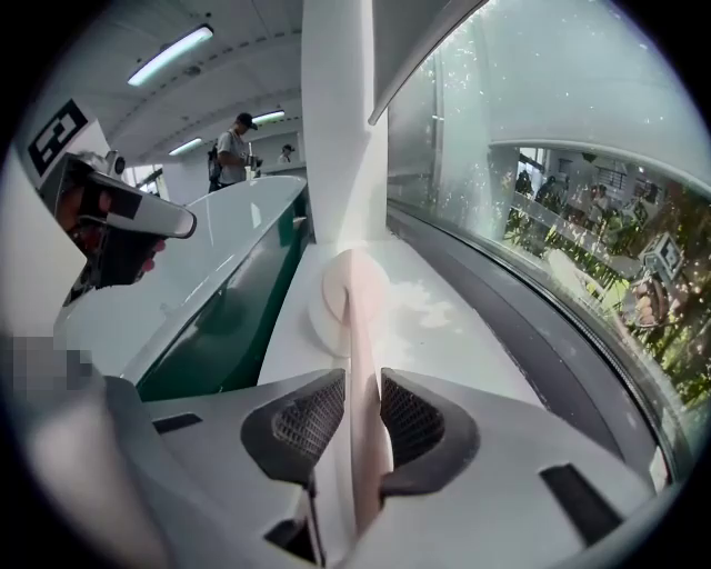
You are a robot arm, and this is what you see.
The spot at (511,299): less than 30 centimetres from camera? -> Yes
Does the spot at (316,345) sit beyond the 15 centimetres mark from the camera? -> Yes
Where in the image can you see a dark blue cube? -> Not in frame
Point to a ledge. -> (451,322)
